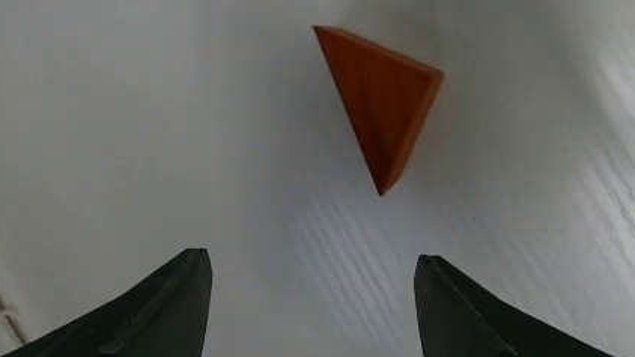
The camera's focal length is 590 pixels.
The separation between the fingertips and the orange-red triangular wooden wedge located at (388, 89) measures 6.6 centimetres.
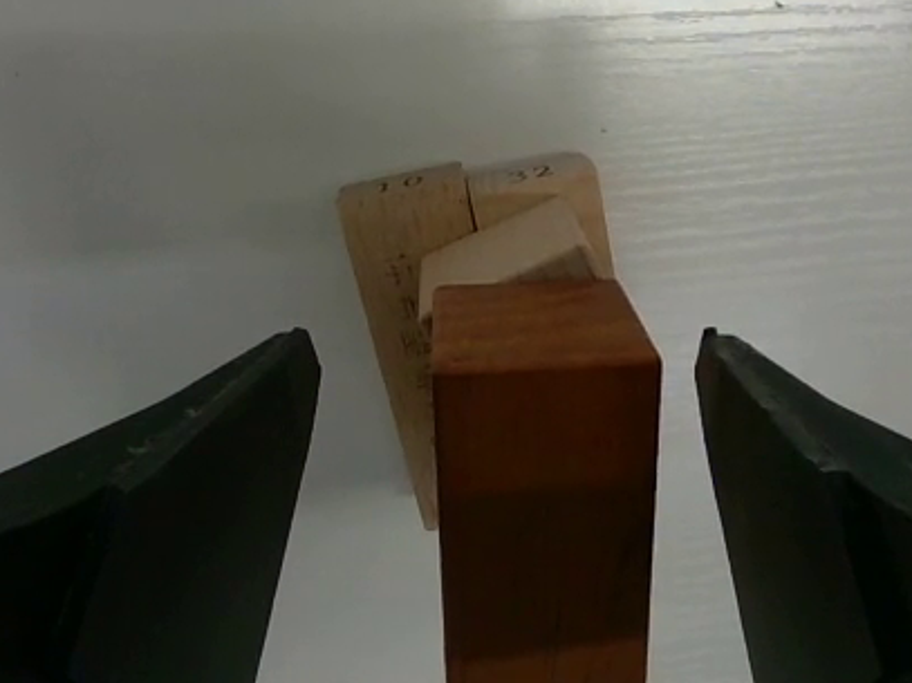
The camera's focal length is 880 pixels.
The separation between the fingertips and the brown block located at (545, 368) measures 3.8 centimetres.
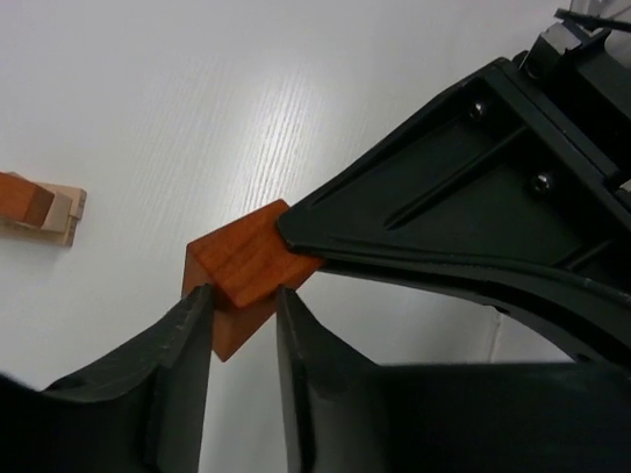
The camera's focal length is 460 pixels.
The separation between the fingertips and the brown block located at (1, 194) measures 25.7 centimetres.
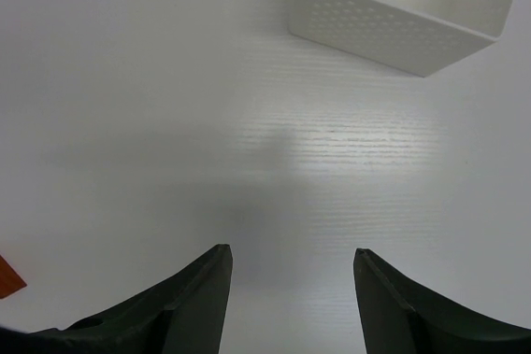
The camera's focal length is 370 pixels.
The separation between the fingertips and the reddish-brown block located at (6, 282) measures 27.7 centimetres.
